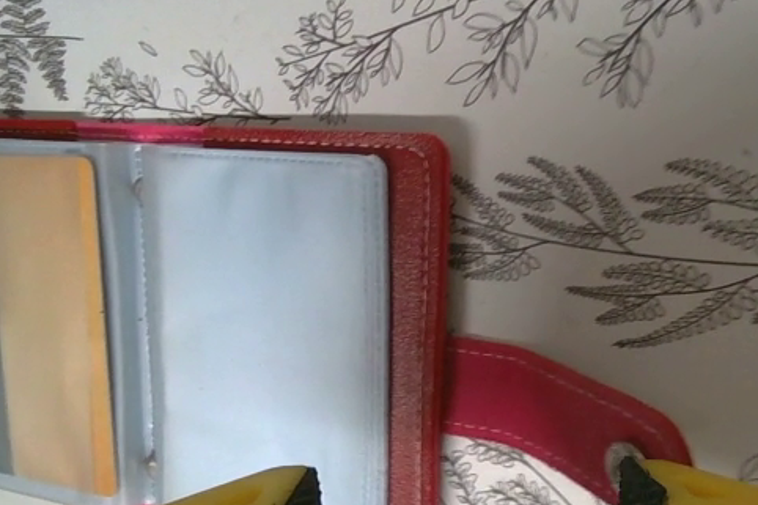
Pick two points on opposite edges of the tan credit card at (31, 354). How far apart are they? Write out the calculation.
Actual span: about 8.9 cm
Edges: (20, 155), (39, 481)
Span in pixels = sqrt((39 - 20)^2 + (481 - 155)^2) = 327 px
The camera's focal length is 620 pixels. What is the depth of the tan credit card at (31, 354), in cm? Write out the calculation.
Depth = focal length * actual span / span in pixels = 620 * 8.9 / 327 = 16.9 cm
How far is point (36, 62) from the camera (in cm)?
15.7
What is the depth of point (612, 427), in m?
0.119
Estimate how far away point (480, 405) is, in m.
0.128
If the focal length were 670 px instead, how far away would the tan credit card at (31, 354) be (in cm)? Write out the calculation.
Depth = focal length * actual span / span in pixels = 670 * 8.9 / 327 = 18.2 cm
